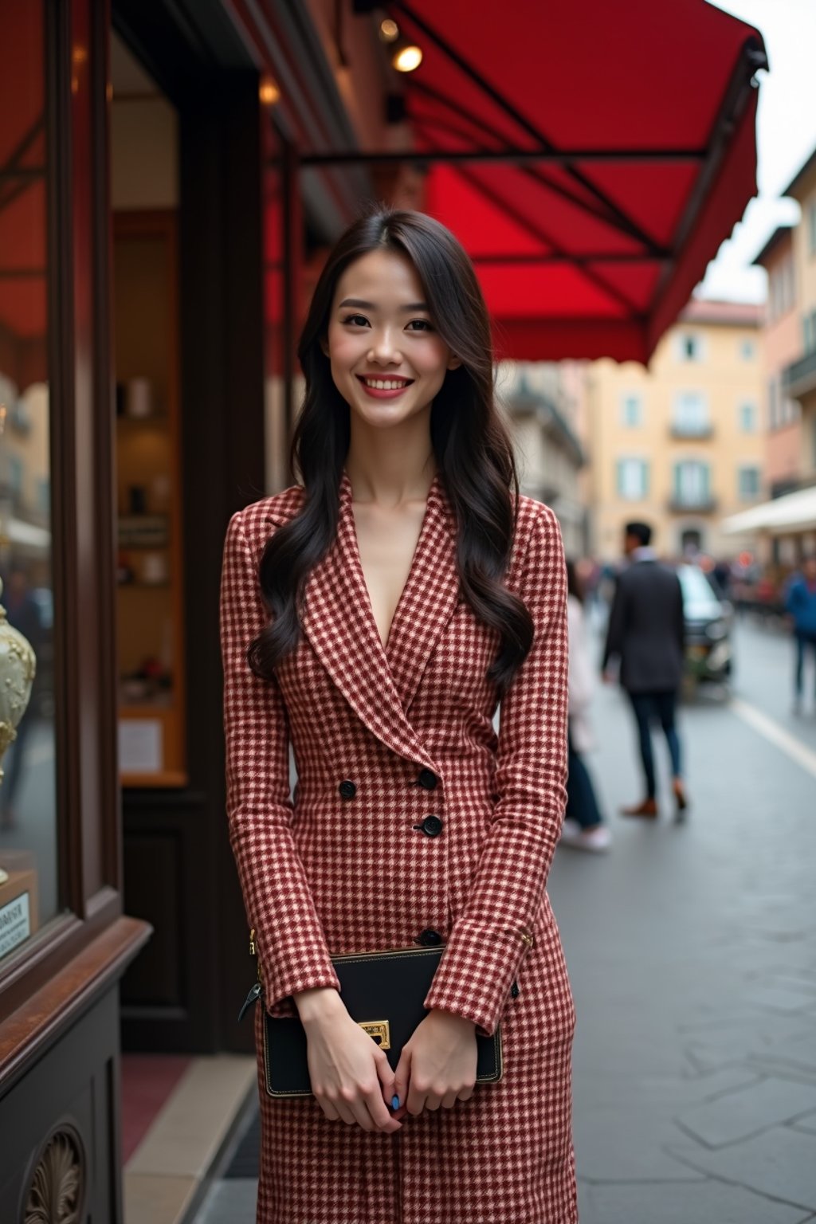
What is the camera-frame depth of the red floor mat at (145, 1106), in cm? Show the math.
Edge pixels: (125, 1054), (125, 1164)
Actual span across the view ≈ 37.1 cm
Span in the image = 1164 - 1054 = 110 px
Focal length ≈ 1300 px
Depth = focal length × actual span / span in the image = 1300 × 37.1 / 110 = 438.5 cm
